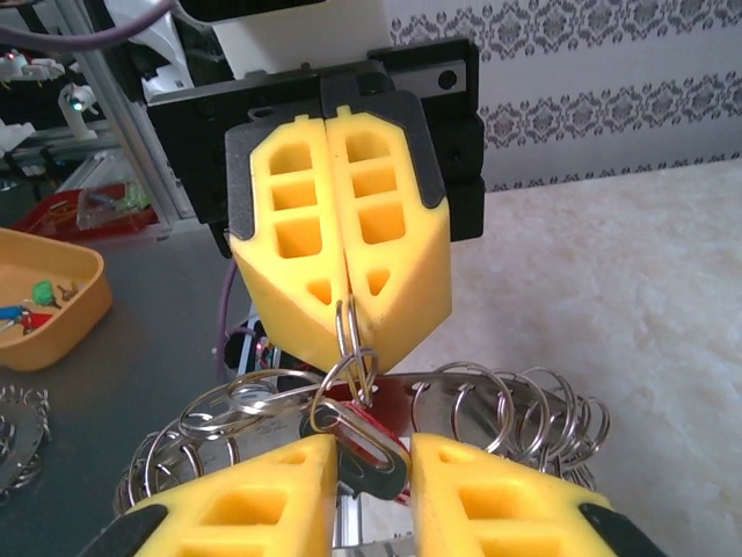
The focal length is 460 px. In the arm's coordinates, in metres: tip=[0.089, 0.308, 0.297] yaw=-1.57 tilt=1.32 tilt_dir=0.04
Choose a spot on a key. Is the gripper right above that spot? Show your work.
Key: at (362, 441)
Going straight down, the gripper lands at: (376, 464)
Offset right in the picture ≈ -0.003 m
Offset up in the picture ≈ 0.004 m
Picture right, in the arm's axes = (cos(yaw), sin(yaw)) = (cos(-1.57), sin(-1.57)) = (0.001, -1.000)
Picture up, in the arm's axes = (-sin(yaw), cos(yaw)) = (1.000, 0.001)
Move = offset right * picture right + offset up * picture up = -0.003 * (0.001, -1.000) + 0.004 * (1.000, 0.001) = (0.004, 0.003) m
Target = tip + move = (0.089, 0.308) + (0.004, 0.003) = (0.093, 0.311) m
Distance to move = sqrt(0.004^2 + 0.003^2) = 0.005 m
Lined up (within 0.02 m)? 0.005 < 0.02, so yes
